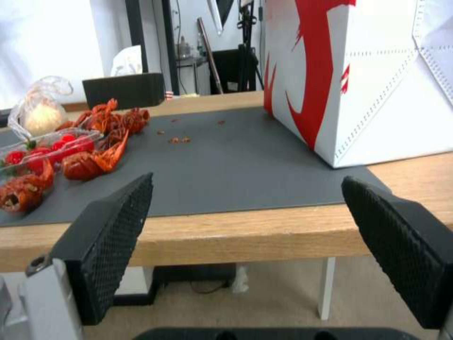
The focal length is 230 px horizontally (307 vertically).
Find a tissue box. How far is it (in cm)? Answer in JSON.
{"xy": [142, 90], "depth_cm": 73.7}
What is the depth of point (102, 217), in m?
0.09
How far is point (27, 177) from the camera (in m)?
0.26
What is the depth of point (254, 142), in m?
0.38
